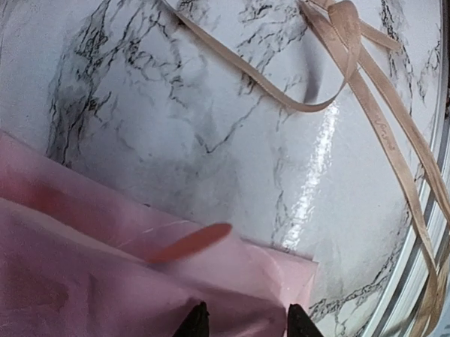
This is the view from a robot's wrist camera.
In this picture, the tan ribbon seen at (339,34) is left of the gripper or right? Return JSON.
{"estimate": "right"}
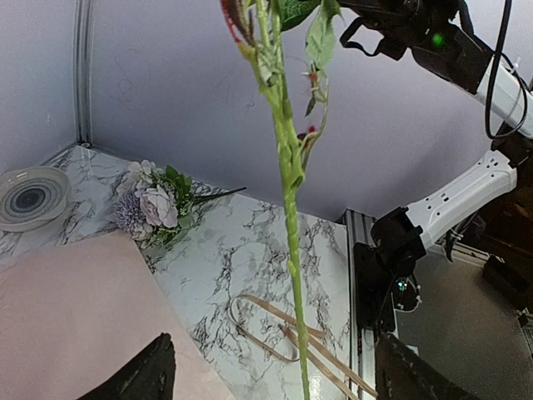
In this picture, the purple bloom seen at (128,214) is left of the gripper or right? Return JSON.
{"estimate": "left"}
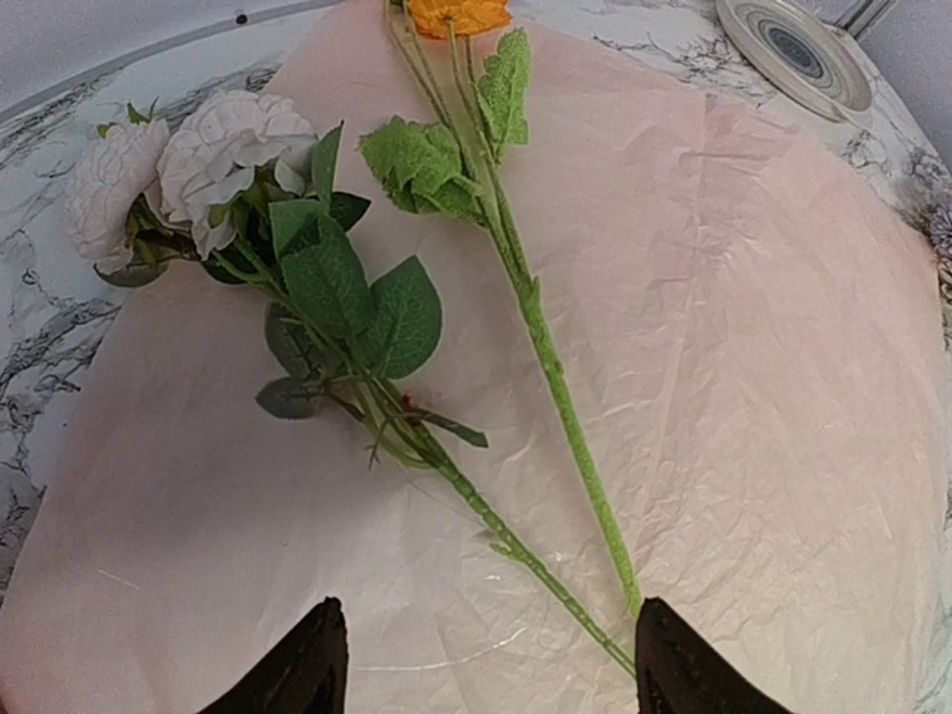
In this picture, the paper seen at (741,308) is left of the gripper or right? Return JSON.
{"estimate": "right"}
